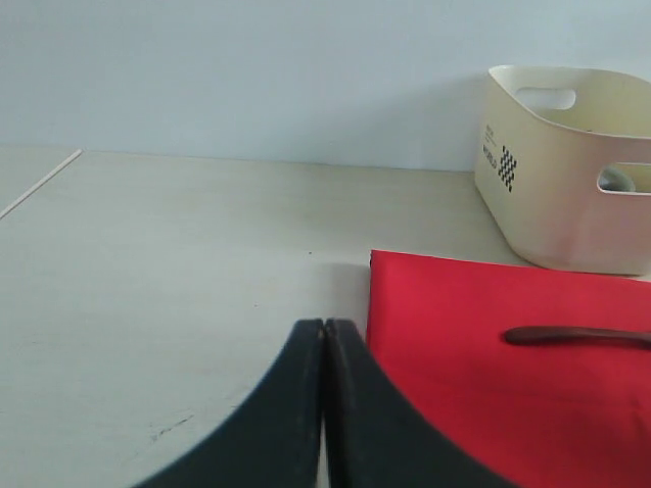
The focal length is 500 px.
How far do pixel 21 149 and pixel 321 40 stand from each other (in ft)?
1.47

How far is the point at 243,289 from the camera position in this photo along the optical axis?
1.496 ft

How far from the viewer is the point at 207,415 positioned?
1.120 ft

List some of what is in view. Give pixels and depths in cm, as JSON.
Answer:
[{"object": "cream bin", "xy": [571, 173], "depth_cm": 42.8}]

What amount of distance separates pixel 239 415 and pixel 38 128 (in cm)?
74.9

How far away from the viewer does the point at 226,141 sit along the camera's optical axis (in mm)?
687

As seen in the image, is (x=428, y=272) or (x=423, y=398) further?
(x=428, y=272)

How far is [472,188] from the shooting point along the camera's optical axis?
646 millimetres

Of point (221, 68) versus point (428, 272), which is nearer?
point (428, 272)

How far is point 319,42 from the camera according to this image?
605mm

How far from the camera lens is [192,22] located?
0.60m

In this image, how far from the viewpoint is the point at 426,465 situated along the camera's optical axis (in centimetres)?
6.4

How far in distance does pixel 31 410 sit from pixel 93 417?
43mm

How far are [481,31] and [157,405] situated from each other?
0.53m

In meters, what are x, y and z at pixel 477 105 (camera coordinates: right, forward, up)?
(0.194, 0.638, 0.177)

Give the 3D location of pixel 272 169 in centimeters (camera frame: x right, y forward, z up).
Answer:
(-7.2, 67.6, 10.0)

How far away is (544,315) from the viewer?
0.42 m

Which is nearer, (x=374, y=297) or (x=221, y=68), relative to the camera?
(x=374, y=297)
